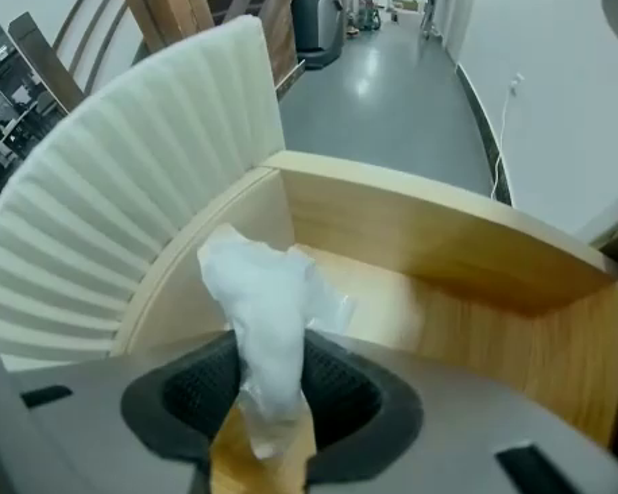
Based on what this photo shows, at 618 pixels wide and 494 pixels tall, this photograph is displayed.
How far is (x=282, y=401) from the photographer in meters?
0.090

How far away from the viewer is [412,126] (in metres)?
1.040

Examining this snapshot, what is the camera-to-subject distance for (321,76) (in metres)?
1.292

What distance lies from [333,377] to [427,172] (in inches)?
42.65

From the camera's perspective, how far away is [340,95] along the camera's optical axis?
117.1 centimetres

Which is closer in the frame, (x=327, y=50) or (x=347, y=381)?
(x=347, y=381)

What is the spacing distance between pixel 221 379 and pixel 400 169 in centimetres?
105.1

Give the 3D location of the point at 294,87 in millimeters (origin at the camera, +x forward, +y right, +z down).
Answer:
(1230, -62, -1151)

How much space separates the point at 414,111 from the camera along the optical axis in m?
1.101

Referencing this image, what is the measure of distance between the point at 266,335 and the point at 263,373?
2.2 centimetres

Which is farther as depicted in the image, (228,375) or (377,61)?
(377,61)

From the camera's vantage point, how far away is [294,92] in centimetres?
119.8

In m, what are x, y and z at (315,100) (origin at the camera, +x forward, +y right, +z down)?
(1.147, 0.070, -0.942)

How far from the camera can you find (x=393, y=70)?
1340 millimetres

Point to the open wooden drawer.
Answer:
[462, 309]

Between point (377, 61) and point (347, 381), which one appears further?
point (377, 61)

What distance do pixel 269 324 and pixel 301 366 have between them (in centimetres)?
2.8

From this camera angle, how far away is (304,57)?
1.209 metres
